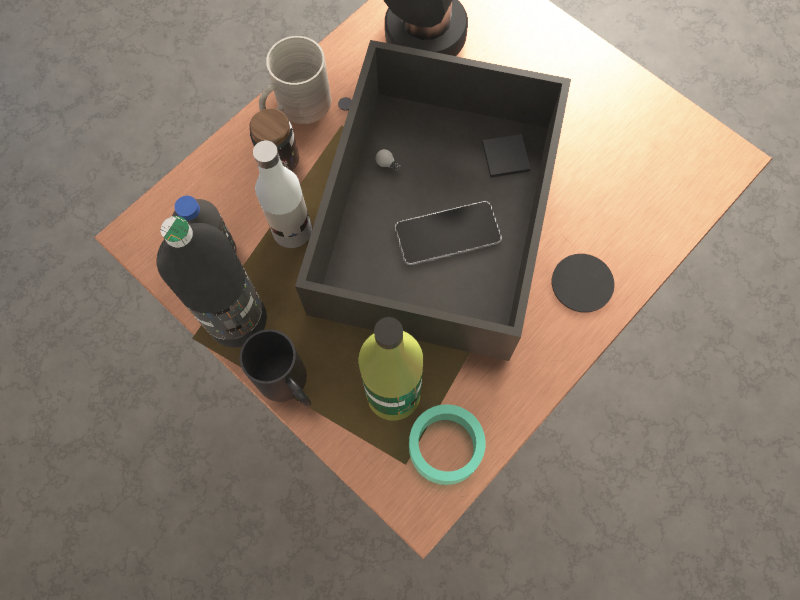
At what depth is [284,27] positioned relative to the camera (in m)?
2.064

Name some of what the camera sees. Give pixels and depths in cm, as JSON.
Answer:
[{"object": "bottle", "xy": [281, 198], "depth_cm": 99.6}, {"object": "mug", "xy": [272, 363], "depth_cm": 107.2}]

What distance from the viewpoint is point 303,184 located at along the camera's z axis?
1.171 m

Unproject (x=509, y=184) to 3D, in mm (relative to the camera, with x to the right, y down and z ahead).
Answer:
(169, -178, 1165)

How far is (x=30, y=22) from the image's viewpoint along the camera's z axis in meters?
2.077

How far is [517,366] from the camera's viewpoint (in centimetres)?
107.3

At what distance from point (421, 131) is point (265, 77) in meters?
0.960

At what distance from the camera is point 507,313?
1.095 m

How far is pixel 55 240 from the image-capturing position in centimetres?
185.8

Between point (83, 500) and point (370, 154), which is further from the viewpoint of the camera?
point (83, 500)

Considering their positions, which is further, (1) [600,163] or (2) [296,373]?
(1) [600,163]

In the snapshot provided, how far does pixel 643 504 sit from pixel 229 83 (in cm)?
146.3

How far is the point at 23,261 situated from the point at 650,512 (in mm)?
1576

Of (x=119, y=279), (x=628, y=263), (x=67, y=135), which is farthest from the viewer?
(x=67, y=135)

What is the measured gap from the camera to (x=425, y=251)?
44.08 inches

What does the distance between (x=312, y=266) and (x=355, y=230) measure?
15.0 centimetres

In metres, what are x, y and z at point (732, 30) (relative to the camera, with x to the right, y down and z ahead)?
(0.902, -0.731, 2.047)

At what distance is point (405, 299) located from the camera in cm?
110.4
